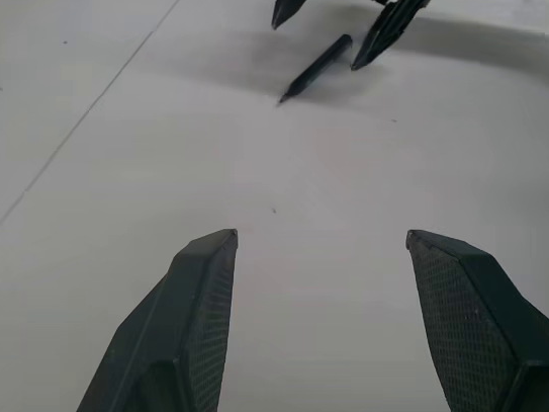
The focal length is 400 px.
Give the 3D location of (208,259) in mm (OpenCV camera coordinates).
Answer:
(-13, 10, 77)

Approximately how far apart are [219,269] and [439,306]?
0.153 ft

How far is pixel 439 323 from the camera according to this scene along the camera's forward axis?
8.2 cm

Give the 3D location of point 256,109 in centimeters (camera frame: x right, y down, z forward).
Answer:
(-1.3, -6.8, 28.3)

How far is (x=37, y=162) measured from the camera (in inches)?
9.94

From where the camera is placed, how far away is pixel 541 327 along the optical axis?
61 mm

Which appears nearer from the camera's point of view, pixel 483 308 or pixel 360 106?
pixel 483 308

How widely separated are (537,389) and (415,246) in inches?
1.80

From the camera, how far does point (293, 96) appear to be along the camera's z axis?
295 mm

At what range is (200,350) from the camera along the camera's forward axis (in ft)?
0.22

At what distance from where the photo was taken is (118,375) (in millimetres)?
59

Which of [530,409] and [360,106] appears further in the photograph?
[360,106]

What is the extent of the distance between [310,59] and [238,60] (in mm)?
58

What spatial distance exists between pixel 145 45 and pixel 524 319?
1.125 feet

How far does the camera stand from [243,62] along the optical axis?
12.43 inches

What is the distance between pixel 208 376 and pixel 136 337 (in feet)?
0.05

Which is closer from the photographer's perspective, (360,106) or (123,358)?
(123,358)

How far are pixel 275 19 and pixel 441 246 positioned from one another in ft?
0.91

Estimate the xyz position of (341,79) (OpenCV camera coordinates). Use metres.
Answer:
(0.052, -0.098, 0.308)

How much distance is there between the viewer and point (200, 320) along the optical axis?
2.70 inches

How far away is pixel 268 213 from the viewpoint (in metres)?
0.23
